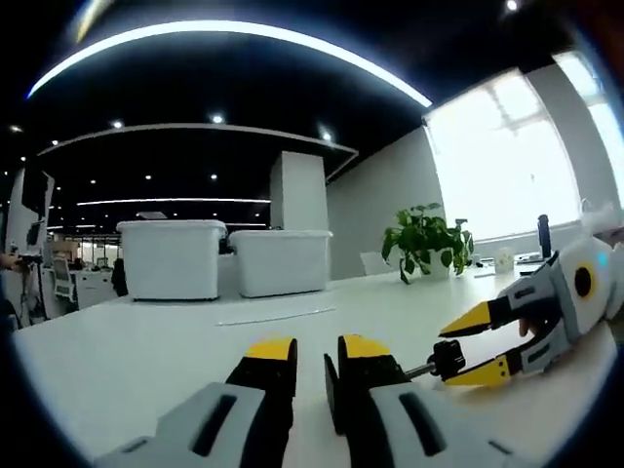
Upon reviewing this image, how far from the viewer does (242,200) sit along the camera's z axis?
16.372ft

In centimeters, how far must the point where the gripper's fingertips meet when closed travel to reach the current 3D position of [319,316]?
33.7

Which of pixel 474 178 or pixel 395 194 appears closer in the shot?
pixel 474 178

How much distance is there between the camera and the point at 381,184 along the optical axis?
10.513 ft

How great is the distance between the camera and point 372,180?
11.150 feet

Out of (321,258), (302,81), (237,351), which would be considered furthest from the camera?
(302,81)

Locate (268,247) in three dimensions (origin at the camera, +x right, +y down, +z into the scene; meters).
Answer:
(-0.178, 0.035, 0.722)

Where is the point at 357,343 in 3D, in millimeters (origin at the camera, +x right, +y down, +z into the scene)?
(19, 52, 90)

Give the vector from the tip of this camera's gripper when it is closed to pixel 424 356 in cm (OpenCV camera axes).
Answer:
(12.8, 8.9, 6.4)

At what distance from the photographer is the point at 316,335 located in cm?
31.2

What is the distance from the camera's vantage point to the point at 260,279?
0.71m

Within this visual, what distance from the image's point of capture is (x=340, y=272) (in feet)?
13.55

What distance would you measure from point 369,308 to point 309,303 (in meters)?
0.19

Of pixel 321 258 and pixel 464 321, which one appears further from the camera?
pixel 321 258

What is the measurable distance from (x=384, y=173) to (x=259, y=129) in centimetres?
206.0

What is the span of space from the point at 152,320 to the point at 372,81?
2.94 m

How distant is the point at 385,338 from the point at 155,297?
70.5cm

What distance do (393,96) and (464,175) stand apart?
4.742 ft

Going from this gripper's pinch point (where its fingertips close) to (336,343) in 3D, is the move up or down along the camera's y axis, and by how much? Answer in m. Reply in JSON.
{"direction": "down", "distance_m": 0.106}

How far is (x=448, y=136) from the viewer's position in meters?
2.05

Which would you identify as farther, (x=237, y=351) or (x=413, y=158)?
(x=413, y=158)

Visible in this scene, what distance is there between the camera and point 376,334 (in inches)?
11.39

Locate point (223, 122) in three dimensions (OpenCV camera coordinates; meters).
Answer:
(-1.272, -1.550, 2.240)

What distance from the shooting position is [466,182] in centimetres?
190.1

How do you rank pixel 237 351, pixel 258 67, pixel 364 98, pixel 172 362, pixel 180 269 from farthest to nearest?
pixel 364 98 → pixel 258 67 → pixel 180 269 → pixel 237 351 → pixel 172 362

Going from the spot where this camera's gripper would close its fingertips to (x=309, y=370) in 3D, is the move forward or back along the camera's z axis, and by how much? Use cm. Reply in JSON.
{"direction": "forward", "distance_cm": 7.3}

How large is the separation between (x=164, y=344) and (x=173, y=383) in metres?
0.13
